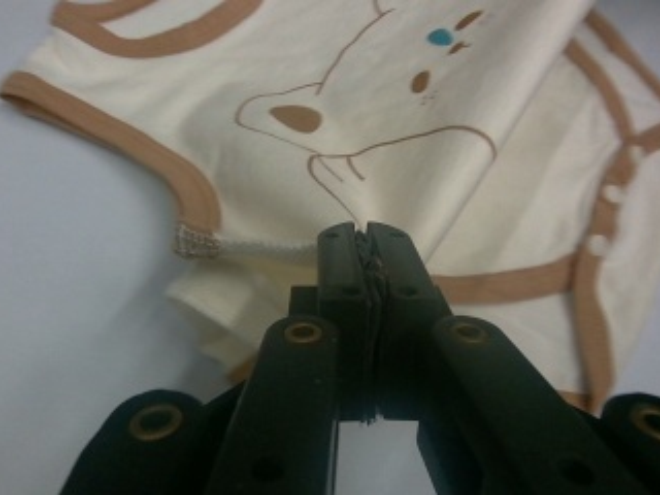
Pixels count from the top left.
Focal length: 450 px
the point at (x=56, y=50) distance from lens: 20.3 cm.
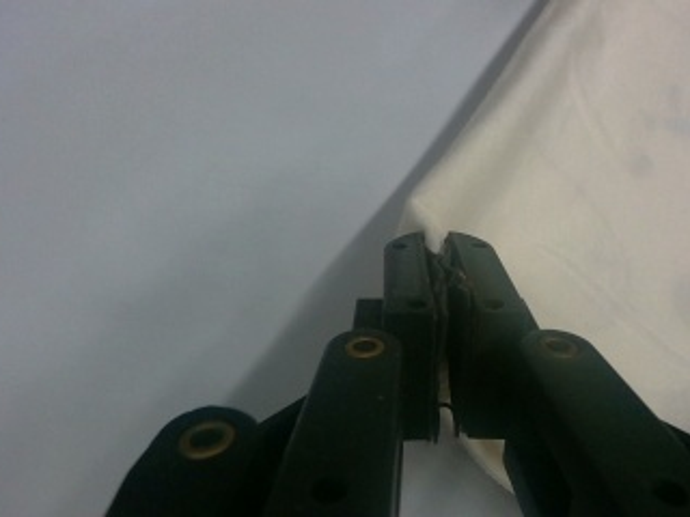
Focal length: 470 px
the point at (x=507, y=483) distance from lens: 10.1 cm.
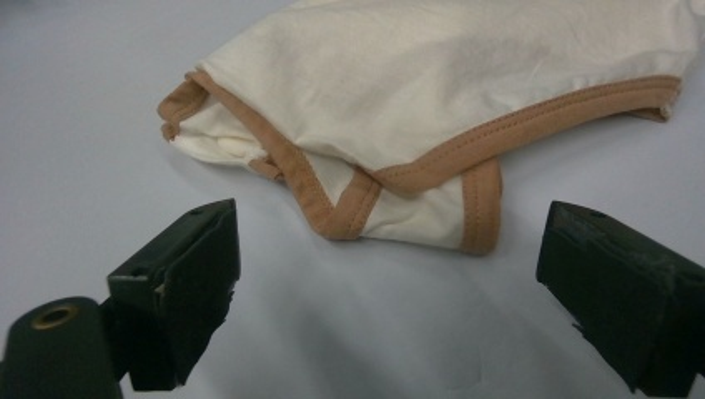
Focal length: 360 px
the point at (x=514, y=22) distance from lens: 15.0 cm.
